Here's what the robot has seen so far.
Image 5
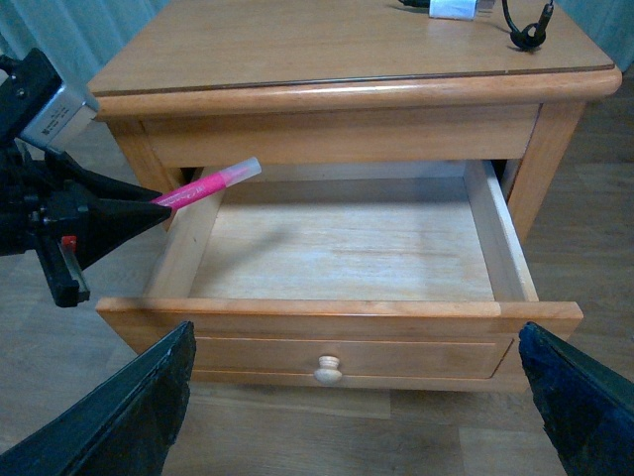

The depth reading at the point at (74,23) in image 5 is 130 centimetres.
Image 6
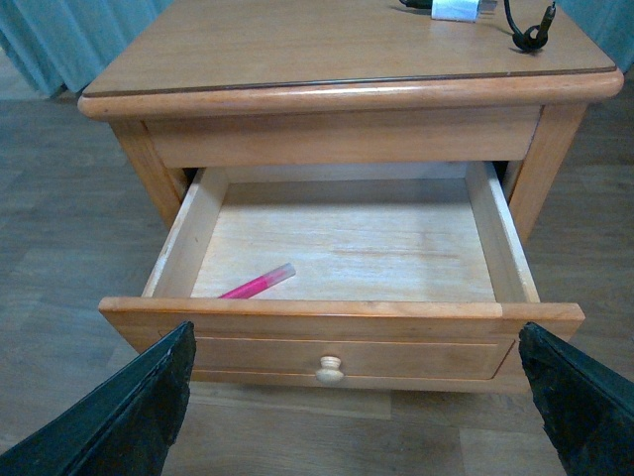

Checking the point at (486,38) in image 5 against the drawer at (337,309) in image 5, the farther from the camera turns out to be the point at (486,38) in image 5.
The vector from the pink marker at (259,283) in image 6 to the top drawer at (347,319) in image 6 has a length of 17 centimetres.
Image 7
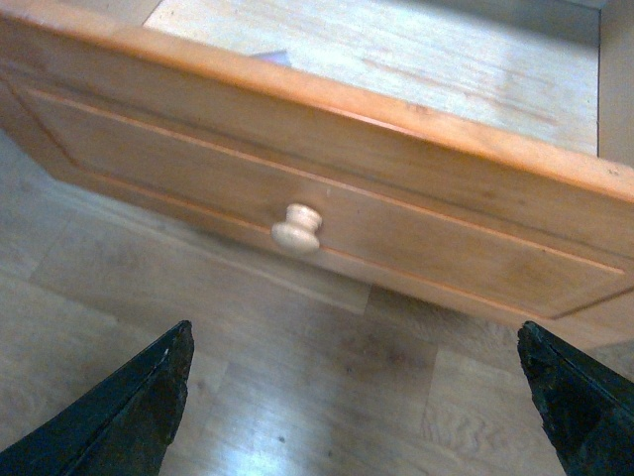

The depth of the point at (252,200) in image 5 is 53 centimetres.
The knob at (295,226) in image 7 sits 19 centimetres from the camera.
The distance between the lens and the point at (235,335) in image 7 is 49 centimetres.
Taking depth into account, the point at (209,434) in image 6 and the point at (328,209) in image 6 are 41 centimetres apart.
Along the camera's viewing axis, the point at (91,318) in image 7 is 49 centimetres out.
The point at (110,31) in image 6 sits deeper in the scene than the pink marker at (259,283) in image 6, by 87 centimetres.
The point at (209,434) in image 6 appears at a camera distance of 63 centimetres.
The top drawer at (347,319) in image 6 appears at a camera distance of 29 centimetres.
